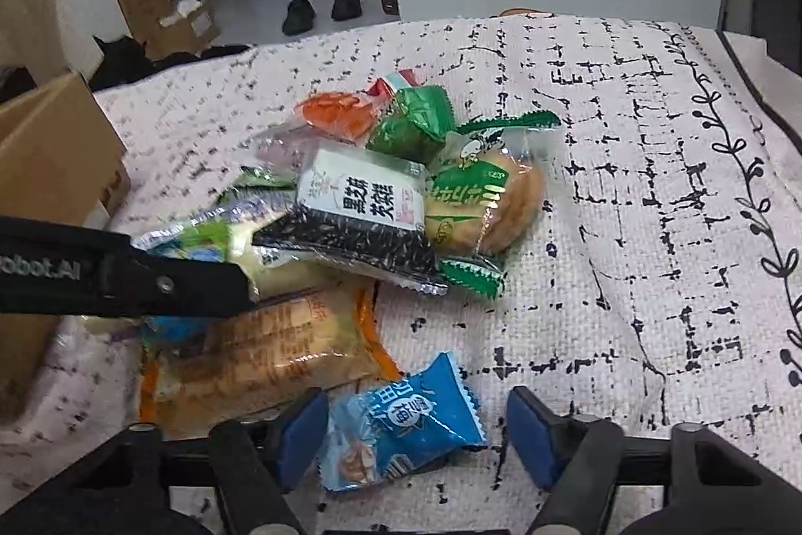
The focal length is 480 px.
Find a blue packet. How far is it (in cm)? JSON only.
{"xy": [387, 432], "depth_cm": 14.4}
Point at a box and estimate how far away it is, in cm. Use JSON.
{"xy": [43, 155], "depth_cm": 21.6}
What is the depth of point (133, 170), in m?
0.322
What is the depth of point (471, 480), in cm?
14.2
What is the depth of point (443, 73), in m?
0.284
